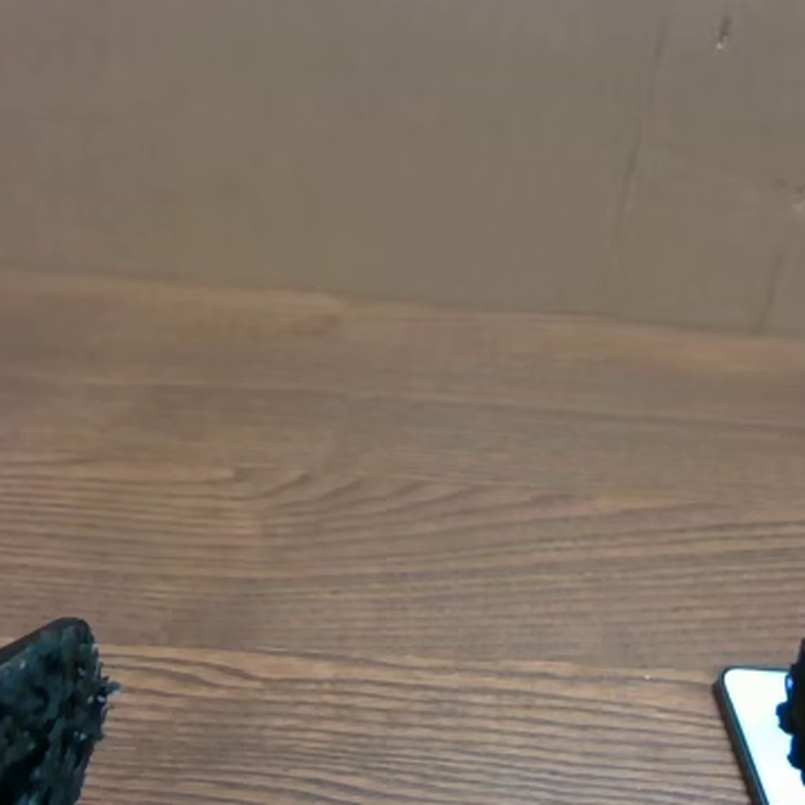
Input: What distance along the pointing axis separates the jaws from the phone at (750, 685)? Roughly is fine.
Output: It's 0.15 m.
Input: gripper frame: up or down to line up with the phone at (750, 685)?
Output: Shift down.
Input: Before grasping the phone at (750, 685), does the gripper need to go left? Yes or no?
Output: no
